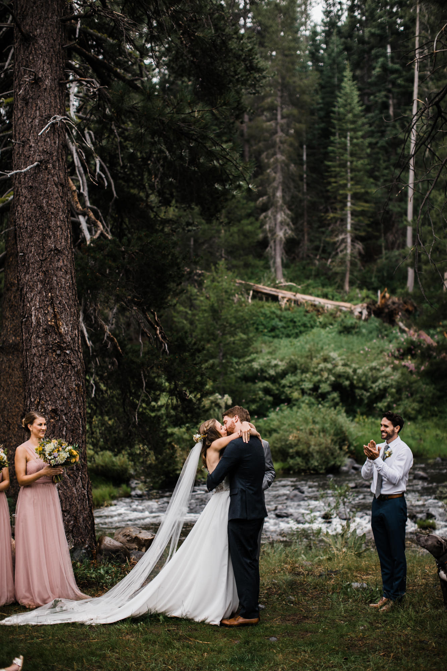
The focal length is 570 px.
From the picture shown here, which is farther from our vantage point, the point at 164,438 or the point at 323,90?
the point at 323,90

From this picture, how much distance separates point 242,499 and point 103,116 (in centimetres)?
670

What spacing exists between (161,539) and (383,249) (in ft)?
109

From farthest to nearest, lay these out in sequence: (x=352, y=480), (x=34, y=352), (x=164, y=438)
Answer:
(x=352, y=480) → (x=164, y=438) → (x=34, y=352)

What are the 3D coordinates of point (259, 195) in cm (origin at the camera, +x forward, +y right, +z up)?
(3925, 248, 966)

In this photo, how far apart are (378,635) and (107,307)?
19.8 feet

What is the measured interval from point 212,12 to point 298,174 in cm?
3302

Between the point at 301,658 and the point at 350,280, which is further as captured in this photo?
the point at 350,280

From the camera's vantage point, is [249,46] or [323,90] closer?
[249,46]

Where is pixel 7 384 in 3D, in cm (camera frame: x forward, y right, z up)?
(880, -335, -76)

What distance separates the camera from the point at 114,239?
28.7 feet

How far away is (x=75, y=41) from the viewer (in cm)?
814

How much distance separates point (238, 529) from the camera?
216 inches

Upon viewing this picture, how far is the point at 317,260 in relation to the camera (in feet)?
130

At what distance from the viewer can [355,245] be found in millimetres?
38000

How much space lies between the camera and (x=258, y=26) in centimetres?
4141

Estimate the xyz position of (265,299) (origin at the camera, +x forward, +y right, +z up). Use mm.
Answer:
(34438, 2557, 2202)

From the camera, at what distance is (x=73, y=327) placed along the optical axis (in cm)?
733

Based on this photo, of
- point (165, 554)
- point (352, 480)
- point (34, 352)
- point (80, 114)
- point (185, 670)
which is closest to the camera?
point (185, 670)

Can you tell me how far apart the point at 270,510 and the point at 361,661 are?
8949mm

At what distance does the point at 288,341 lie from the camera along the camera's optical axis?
2934cm

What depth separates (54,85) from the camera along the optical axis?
7.65m

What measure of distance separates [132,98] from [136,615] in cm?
701
